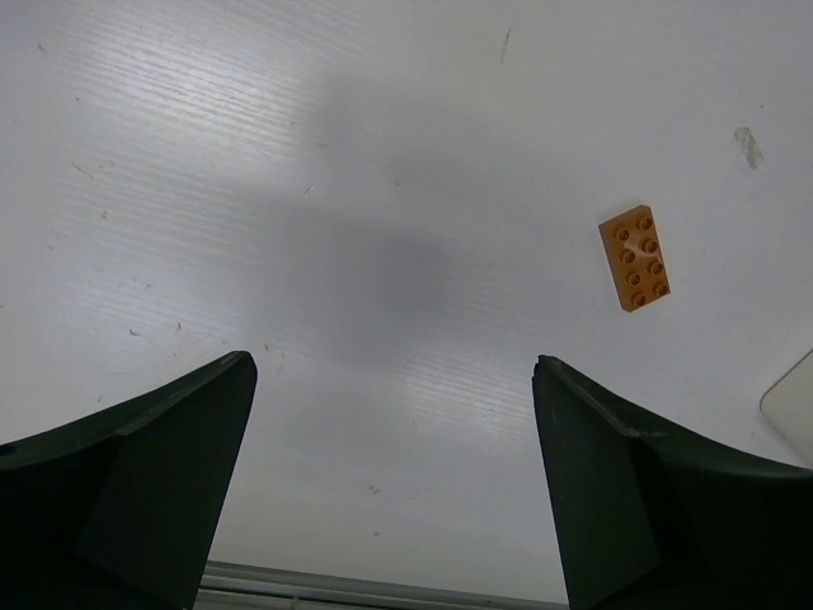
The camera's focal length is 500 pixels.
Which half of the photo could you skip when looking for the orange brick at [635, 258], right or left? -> left
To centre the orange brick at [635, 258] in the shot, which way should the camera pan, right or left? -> right
